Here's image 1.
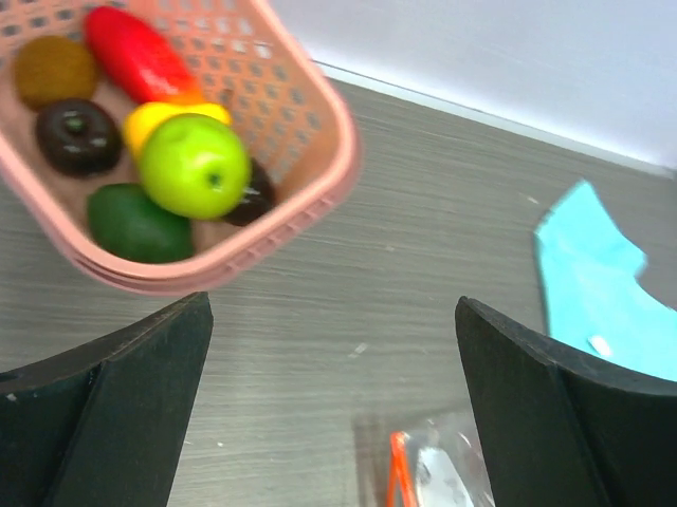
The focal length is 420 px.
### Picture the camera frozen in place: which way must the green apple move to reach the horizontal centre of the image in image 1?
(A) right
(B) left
(A) right

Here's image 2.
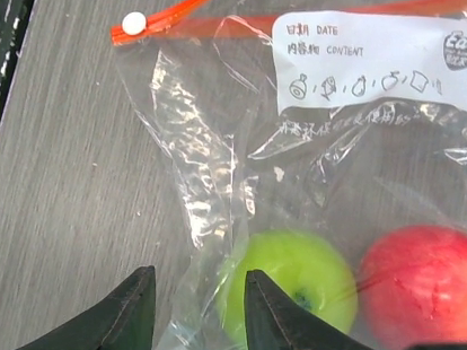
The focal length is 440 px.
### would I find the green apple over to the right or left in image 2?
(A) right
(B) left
(A) right

